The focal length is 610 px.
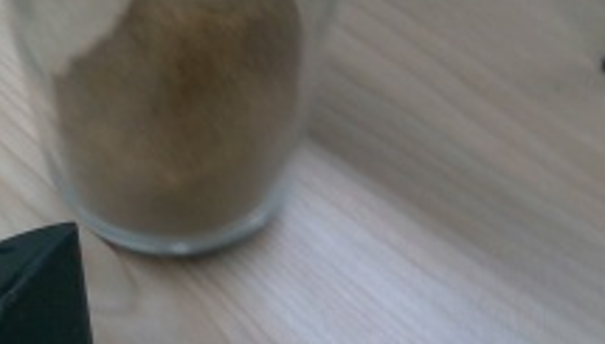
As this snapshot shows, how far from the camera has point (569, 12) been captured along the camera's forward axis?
25.2cm

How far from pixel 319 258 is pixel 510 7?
0.145 meters

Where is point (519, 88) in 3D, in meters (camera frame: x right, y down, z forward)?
(0.078, -0.030, 0.217)

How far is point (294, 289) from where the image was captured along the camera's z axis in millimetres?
154

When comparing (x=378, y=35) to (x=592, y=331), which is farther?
(x=378, y=35)

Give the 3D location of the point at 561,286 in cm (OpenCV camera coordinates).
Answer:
(7.4, 3.3, 17.1)

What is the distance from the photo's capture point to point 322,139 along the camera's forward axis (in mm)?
185

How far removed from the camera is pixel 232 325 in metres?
0.145

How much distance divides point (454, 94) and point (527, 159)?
33 millimetres

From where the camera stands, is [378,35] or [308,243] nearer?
[308,243]

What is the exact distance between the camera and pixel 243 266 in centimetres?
15.5

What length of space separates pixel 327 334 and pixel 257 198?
37 millimetres

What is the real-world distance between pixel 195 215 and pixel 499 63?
0.442ft

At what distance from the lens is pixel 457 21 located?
233 mm

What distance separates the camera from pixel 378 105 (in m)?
0.198

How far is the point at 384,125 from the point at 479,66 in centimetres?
5.2

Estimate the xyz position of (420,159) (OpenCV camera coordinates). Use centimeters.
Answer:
(3.7, -0.4, 18.8)

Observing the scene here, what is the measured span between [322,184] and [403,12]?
88mm

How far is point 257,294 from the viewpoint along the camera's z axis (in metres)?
0.151

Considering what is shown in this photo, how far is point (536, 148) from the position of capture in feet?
0.661
